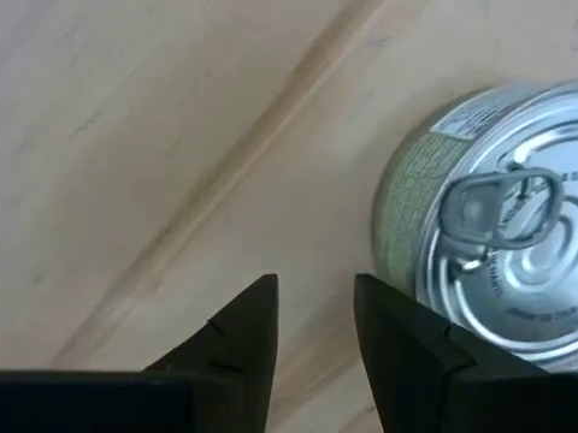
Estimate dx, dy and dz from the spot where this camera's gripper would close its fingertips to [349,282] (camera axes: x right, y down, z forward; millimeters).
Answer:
(12, 2, 21)

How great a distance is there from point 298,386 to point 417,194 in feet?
0.275

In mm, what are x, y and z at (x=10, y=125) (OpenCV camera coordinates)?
(-73, -24, 100)

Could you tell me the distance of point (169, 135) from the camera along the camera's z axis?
0.108 m

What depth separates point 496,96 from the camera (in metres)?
0.102

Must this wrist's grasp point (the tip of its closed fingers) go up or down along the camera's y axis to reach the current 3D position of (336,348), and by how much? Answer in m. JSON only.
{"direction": "down", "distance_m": 0.026}

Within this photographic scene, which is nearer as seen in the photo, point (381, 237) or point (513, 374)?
point (513, 374)

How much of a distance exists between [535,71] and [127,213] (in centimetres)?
13.0

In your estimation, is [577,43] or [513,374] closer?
[513,374]

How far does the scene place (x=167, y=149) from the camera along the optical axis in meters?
0.109

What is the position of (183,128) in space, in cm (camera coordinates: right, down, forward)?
(-2.9, -2.4, 10.8)

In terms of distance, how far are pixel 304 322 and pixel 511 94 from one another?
0.296 feet

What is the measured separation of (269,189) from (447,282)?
0.180ft

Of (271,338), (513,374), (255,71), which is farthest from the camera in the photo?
(255,71)

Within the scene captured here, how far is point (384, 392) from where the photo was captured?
8.5cm

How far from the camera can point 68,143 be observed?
104 millimetres

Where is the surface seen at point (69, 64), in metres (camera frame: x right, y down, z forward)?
(-0.056, -0.039, 0.099)

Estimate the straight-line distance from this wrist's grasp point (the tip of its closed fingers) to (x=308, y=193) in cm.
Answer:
2.9

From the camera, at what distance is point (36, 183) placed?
0.105 m

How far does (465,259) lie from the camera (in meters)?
0.095

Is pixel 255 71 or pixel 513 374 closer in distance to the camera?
pixel 513 374

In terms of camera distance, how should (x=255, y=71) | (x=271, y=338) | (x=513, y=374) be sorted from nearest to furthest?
(x=513, y=374) → (x=271, y=338) → (x=255, y=71)

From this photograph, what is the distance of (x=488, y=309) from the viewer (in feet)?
0.327

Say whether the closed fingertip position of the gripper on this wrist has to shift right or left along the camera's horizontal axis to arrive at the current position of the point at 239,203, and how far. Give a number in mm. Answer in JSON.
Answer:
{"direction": "left", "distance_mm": 24}

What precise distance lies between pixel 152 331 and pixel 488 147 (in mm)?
108

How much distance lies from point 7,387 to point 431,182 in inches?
3.41

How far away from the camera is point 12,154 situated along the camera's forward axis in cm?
10.2
